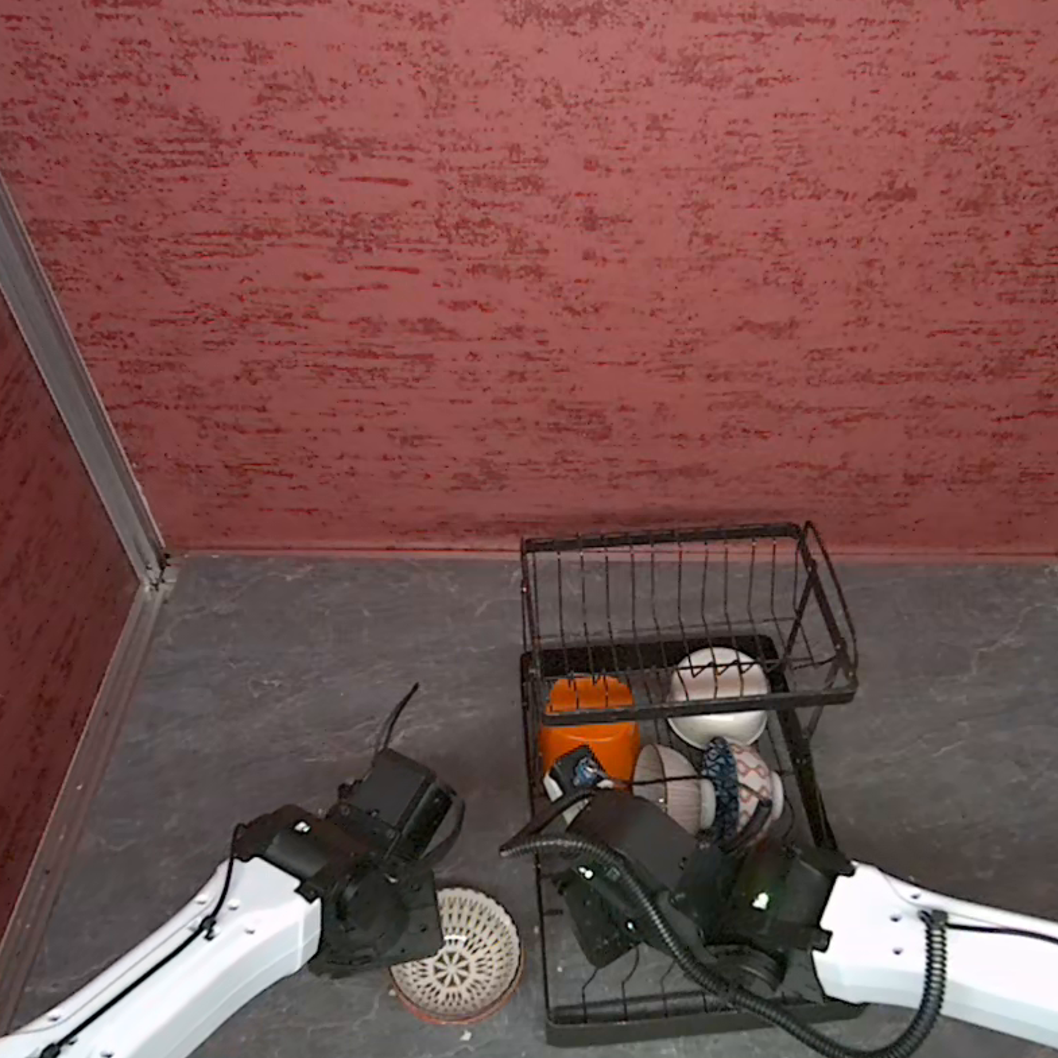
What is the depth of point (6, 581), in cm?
96.6
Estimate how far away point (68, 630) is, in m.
1.09
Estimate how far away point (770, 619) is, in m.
0.92
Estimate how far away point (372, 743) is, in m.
1.06
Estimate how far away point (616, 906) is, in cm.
60.7
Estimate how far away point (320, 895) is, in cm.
56.0
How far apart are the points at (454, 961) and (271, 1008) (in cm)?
16.7
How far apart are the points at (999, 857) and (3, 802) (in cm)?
99.2
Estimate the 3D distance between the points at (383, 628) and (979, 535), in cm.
76.2
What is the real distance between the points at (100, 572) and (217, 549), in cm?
14.7
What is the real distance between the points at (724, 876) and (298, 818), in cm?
26.6
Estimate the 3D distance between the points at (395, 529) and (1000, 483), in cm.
75.1
